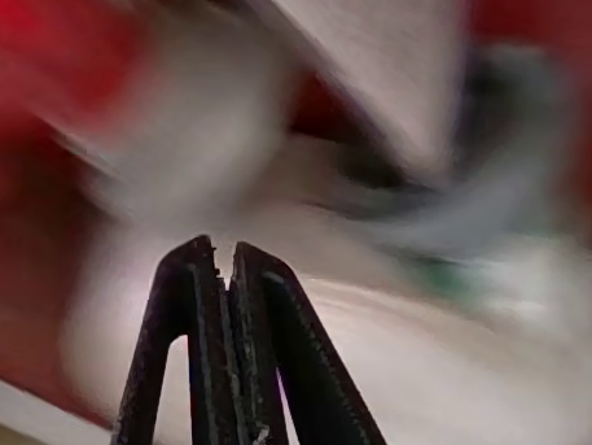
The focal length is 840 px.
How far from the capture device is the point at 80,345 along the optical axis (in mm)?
445

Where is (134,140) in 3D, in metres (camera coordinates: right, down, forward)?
(-0.064, -0.032, 0.322)

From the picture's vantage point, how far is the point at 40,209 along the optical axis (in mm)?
477

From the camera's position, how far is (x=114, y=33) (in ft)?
0.943

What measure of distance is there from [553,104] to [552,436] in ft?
0.636

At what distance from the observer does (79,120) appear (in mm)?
310

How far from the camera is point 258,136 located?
0.320 m

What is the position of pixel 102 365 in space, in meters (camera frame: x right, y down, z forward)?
(-0.100, 0.072, 0.420)

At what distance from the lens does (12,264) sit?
44.4cm

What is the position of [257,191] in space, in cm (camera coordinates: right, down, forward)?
(-2.0, -1.4, 39.8)

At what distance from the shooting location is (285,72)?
324 mm

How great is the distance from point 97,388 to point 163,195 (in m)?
0.150

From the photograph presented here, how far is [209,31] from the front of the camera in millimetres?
319

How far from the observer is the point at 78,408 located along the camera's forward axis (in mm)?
421
